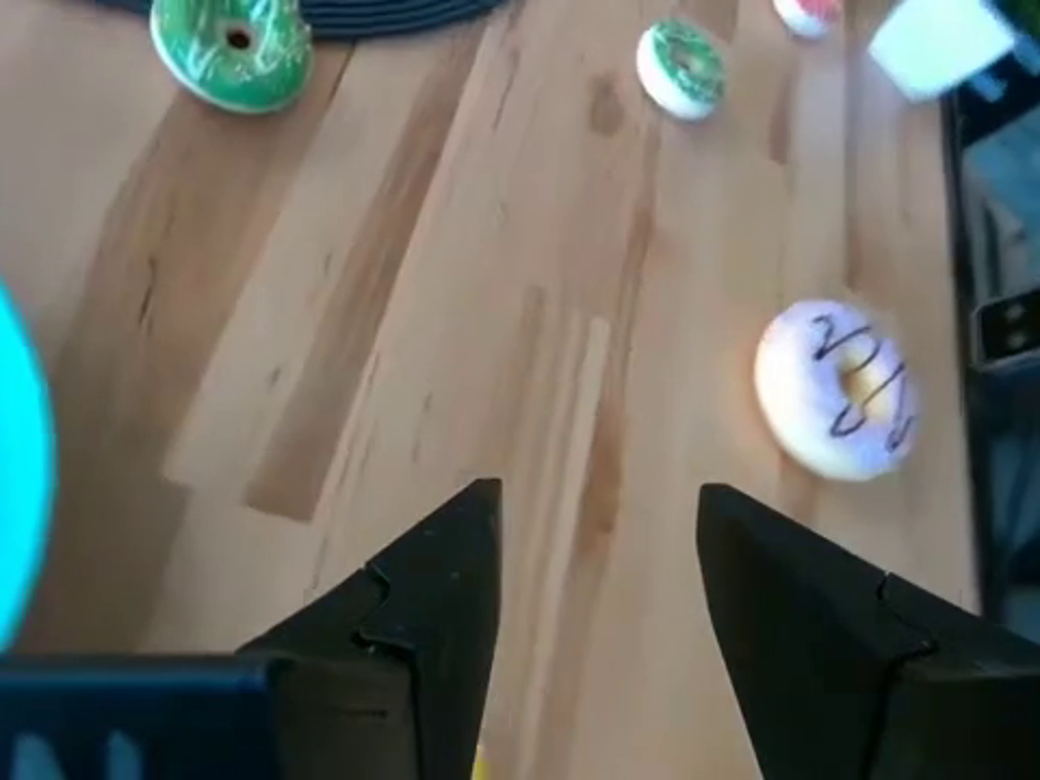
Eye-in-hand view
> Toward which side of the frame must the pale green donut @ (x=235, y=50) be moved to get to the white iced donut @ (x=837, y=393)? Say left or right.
Right
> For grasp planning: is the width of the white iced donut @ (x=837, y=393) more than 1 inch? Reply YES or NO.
YES
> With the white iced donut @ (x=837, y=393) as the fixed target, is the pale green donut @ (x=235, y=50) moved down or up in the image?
Down
